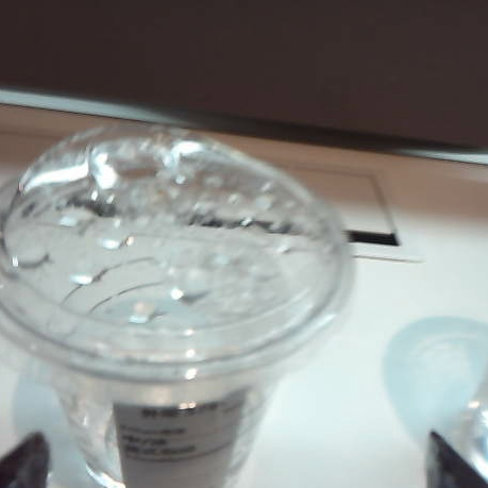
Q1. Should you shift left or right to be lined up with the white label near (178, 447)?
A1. Left

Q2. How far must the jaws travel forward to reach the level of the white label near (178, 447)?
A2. 24 millimeters

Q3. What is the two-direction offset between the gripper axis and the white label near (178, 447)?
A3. Left: 19 millimeters / down: 28 millimeters

